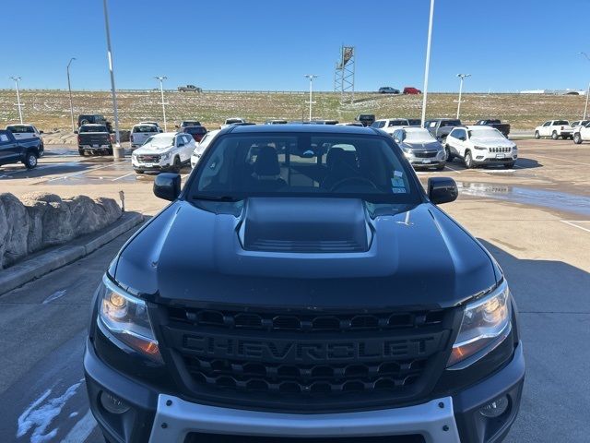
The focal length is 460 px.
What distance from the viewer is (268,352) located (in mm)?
1720

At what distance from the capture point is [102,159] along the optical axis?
2555 cm

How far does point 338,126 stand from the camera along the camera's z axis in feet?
13.3

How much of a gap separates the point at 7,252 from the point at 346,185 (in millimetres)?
4467

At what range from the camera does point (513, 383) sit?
1.94 meters

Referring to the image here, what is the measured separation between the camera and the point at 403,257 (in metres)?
2.00

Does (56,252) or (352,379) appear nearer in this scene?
(352,379)

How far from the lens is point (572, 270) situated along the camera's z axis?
19.4 ft

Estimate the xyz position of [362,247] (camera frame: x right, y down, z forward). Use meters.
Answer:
(0.31, 0.12, 2.11)

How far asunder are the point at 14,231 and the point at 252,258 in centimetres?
496

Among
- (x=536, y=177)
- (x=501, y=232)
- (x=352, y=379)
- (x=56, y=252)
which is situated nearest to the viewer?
(x=352, y=379)

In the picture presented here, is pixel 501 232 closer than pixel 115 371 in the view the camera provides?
No

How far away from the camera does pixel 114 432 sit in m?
1.88

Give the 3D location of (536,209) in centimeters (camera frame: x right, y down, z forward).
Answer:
(548, -28, 1043)

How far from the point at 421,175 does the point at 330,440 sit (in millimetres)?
16906

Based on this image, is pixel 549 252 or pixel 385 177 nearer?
pixel 385 177

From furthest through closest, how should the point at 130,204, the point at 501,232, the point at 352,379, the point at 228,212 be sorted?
the point at 130,204 > the point at 501,232 > the point at 228,212 > the point at 352,379

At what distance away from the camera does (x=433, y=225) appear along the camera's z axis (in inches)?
98.0

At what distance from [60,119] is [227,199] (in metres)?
73.9

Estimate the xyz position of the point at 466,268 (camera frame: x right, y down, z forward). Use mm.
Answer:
(742, 202, 1993)

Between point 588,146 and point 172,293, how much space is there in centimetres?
3657

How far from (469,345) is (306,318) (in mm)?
689

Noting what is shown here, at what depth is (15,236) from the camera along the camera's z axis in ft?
18.6
